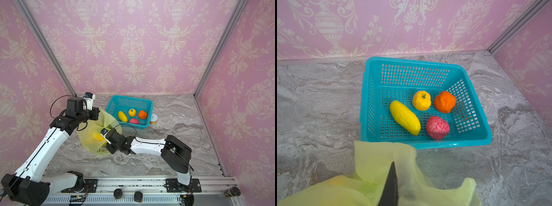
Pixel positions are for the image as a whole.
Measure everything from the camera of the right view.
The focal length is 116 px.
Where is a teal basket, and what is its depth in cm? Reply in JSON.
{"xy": [412, 63], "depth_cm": 38.7}
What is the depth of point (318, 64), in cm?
43.8
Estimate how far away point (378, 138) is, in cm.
35.9
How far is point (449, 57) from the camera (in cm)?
60.7
